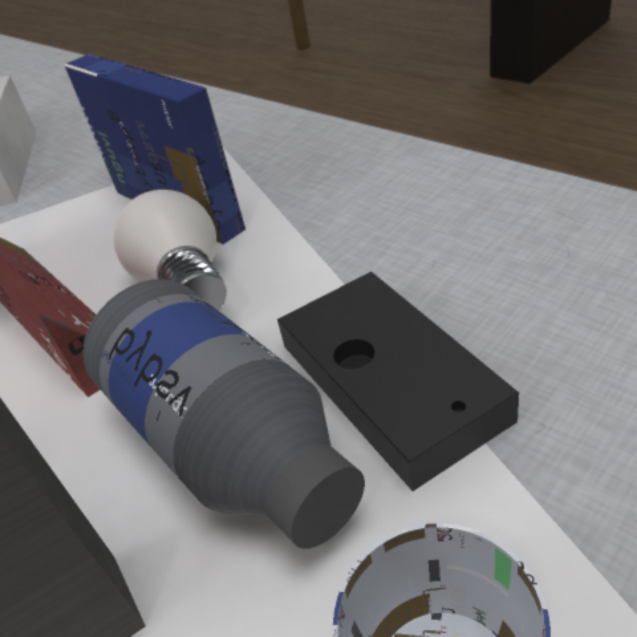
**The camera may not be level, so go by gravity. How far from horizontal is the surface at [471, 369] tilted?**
Approx. 0 degrees.

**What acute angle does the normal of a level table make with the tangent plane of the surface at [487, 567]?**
Approx. 3 degrees.

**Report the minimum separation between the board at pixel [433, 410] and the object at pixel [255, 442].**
Approx. 1.3 centimeters.

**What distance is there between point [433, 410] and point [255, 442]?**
Approx. 7.0 centimeters.

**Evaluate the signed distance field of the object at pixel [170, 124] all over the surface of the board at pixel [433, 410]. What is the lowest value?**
Approx. 9.5 centimeters.

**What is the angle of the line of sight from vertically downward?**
Approx. 49 degrees.

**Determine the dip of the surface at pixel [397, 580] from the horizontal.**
Approx. 84 degrees.

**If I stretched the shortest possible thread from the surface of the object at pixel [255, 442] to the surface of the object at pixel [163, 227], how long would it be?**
Approx. 0.9 centimeters.

